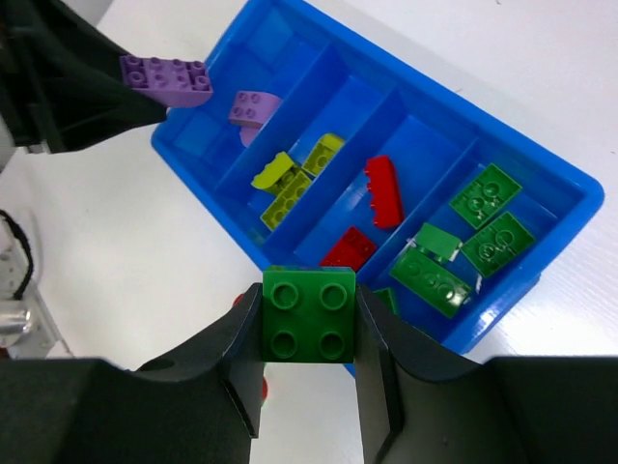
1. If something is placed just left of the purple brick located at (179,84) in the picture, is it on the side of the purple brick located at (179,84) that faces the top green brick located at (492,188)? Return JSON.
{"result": "no"}
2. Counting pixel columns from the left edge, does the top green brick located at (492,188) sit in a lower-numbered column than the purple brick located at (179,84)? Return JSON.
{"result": "no"}
